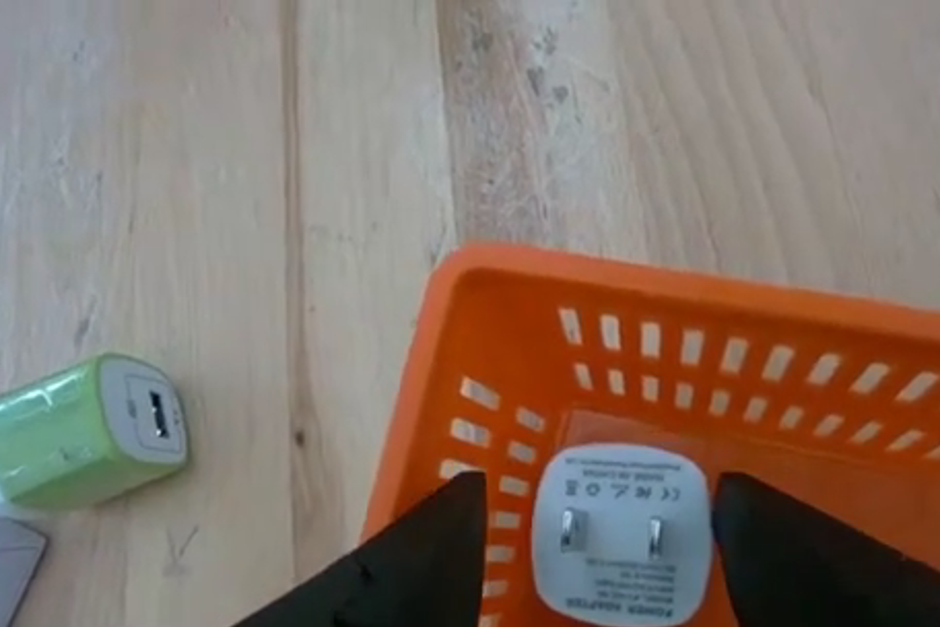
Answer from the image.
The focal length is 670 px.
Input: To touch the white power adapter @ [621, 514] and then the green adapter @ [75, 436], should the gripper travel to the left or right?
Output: left
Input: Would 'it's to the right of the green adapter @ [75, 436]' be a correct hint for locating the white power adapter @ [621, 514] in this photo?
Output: yes
